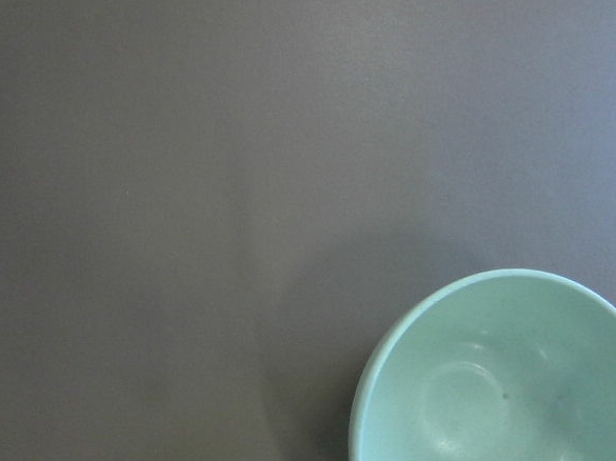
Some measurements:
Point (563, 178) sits 264 millimetres from the camera.
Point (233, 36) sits 243 millimetres from the camera.
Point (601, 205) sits 265 millimetres from the camera.
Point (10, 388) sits 200 millimetres from the camera.
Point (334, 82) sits 249 millimetres from the camera.
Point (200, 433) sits 210 millimetres from the camera.
